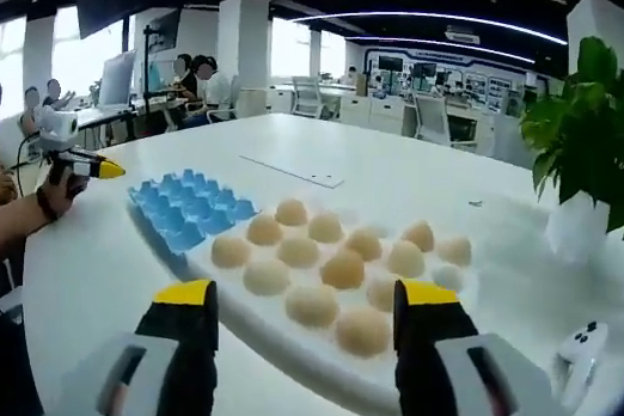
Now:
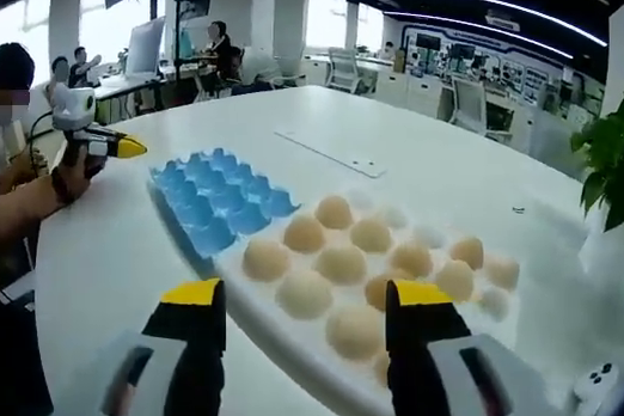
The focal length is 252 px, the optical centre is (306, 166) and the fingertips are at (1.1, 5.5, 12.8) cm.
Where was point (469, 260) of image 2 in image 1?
[418, 243]
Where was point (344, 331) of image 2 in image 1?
[303, 305]
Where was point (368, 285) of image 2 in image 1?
[323, 267]
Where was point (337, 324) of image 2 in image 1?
[296, 299]
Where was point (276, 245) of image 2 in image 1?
[240, 240]
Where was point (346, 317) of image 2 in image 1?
[304, 293]
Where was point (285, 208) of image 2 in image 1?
[248, 214]
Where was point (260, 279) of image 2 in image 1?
[226, 266]
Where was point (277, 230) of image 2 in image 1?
[241, 229]
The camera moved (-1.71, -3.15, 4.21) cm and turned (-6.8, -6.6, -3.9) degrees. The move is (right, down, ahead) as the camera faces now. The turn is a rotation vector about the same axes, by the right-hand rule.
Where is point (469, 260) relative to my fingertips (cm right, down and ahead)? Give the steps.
In image 1: (418, 243)
Lens distortion: too large to triangulate
Depth: about 21.3 cm
Right of the camera: about 17.2 cm
Down from the camera: about 9.9 cm
Offset = (right, down, depth) - fingertips = (17.2, 9.9, 21.3) - (1.1, 5.5, 12.8) = (16.1, 4.4, 8.5) cm
Between the fingers? no
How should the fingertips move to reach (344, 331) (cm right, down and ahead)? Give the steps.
In image 1: (303, 305)
Lens distortion: too large to triangulate
Depth: about 15.4 cm
Right of the camera: about 2.8 cm
Down from the camera: about 12.1 cm
Offset = (right, down, depth) - fingertips = (2.8, 12.1, 15.4) - (1.1, 5.5, 12.8) = (1.7, 6.6, 2.6) cm
Between the fingers? no
